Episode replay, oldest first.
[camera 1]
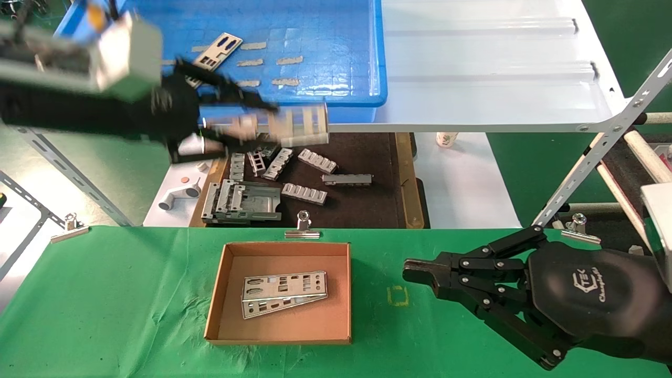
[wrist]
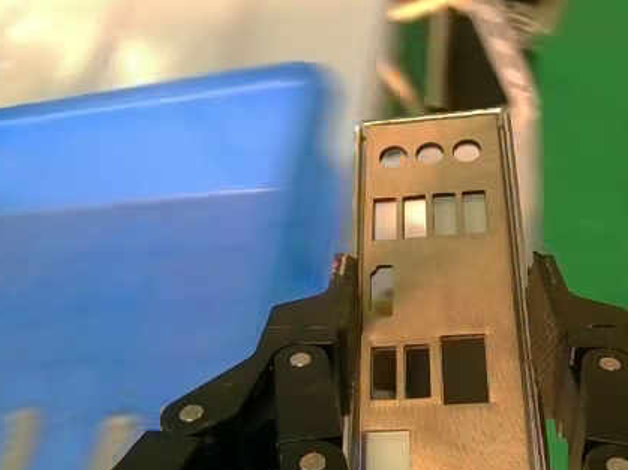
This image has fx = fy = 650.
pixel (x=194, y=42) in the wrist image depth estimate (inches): 18.5
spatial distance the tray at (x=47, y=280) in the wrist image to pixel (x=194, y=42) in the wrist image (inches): 7.6
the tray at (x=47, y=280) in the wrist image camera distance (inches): 14.7
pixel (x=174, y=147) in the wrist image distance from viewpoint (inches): 13.5
